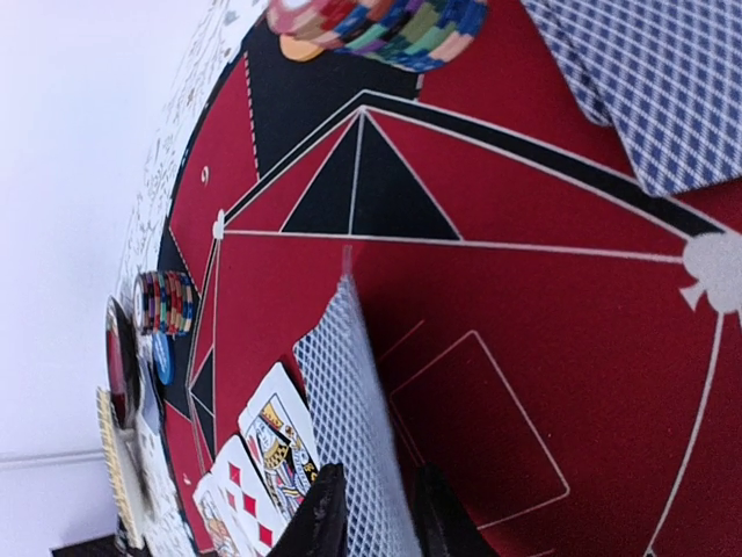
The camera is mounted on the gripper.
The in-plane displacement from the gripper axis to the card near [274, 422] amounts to 4 cm left and 3 cm down.
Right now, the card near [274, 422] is 7 cm from the gripper tips.
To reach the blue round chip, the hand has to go left.
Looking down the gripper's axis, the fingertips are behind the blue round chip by 15 cm.
